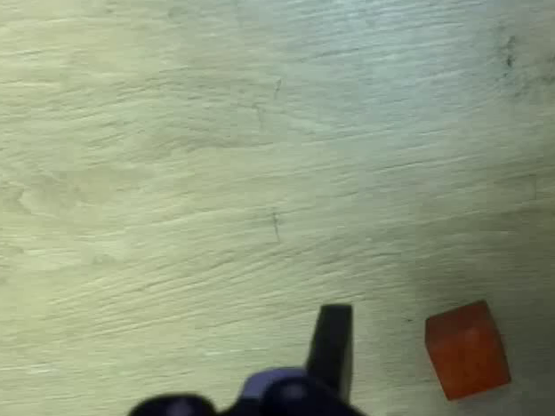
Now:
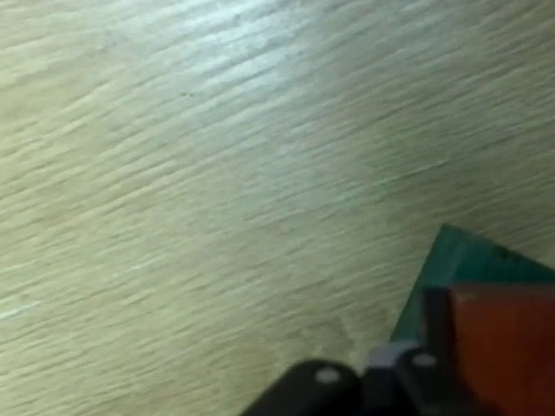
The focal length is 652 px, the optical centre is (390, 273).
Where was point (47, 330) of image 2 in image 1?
[59, 385]
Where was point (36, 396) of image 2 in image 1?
[50, 413]
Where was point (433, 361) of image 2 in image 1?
on the gripper
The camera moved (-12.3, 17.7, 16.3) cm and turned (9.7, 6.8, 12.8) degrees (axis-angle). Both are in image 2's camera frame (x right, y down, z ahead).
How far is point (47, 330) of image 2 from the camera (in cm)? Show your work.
Match in image 1: (59, 385)
Lens distortion: small
With the camera's turn undone = (59, 385) rotated by (-9.7, -6.8, -12.8) degrees = (-16, 606)
Disparity in y = 606 − 330 = 276 px
Pixels from centre = 606 − 273 = 333 px
Depth = (focal length × move down − pixels from centre × move ahead) / disparity = (652 × 17.7 − 333 × 16.3) / 276 = (11540.4 − 5427.9) / 276 = 6112.5 / 276 = 22.1 cm
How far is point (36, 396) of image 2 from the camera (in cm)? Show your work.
Match in image 1: (50, 413)
Lens distortion: small
With the camera's turn undone = (50, 413) rotated by (-9.7, -6.8, -12.8) degrees = (-22, 642)
Disparity in y = 642 − 396 = 246 px
Pixels from centre = 642 − 273 = 369 px
Depth = (focal length × move down − pixels from centre × move ahead) / disparity = (652 × 17.7 − 369 × 16.3) / 246 = (11540.4 − 6014.7) / 246 = 5525.7 / 246 = 22.5 cm
